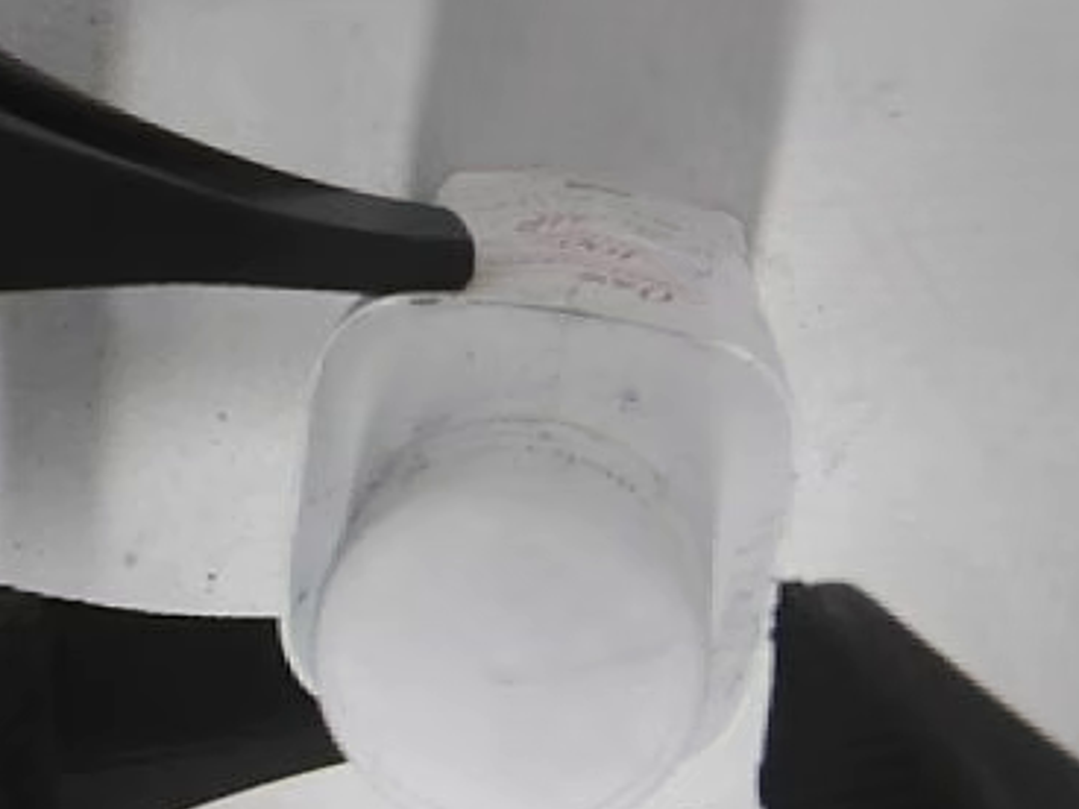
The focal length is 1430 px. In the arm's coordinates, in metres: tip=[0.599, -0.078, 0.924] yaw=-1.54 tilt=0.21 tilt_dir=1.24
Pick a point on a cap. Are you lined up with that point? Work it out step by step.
Cap: at (505, 608)
Where the gripper would land: (439, 615)
Offset right in the picture: about 0.006 m
Offset up in the picture: about 0.001 m
Picture right, in the arm's axes = (cos(yaw), sin(yaw)) = (cos(-1.54), sin(-1.54)) = (0.031, -1.000)
Picture up, in the arm's axes = (-sin(yaw), cos(yaw)) = (1.000, 0.031)
Move = offset right * picture right + offset up * picture up = 0.006 * (0.031, -1.000) + 0.001 * (1.000, 0.031) = (0.001, -0.006) m
Target = tip + move = (0.599, -0.078) + (0.001, -0.006) = (0.600, -0.084) m
Length of the move = sqrt(0.001^2 + (-0.006)^2) = 0.006 m
Lined up (within 0.02 m)? 0.006 < 0.02, so yes
